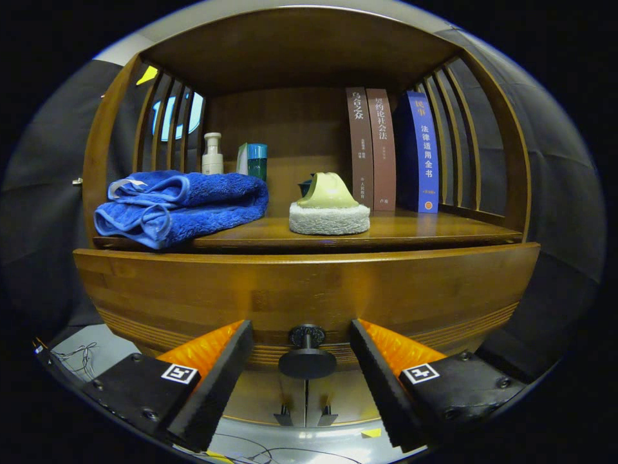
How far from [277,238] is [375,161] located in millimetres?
251

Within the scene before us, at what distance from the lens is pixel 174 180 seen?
0.520ft

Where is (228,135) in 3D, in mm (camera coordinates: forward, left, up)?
(448, 199, 278)

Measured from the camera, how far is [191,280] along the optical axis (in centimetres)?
12.5

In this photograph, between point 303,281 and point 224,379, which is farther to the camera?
point 303,281

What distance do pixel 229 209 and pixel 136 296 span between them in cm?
13.9

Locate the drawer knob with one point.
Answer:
[307, 353]

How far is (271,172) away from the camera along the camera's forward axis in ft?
1.555

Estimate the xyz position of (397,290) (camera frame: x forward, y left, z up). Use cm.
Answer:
(12.8, -6.0, -4.5)

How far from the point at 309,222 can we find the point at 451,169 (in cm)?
33.0

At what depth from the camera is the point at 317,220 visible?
16.5 centimetres

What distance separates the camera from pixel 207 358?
80 mm

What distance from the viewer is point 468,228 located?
7.39 inches

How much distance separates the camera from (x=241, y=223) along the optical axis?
219 mm

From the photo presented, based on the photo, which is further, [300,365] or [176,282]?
[176,282]

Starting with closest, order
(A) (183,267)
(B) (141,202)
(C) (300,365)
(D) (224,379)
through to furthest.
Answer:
1. (D) (224,379)
2. (C) (300,365)
3. (A) (183,267)
4. (B) (141,202)

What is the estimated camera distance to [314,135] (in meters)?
0.452

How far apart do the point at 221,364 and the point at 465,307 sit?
186 millimetres
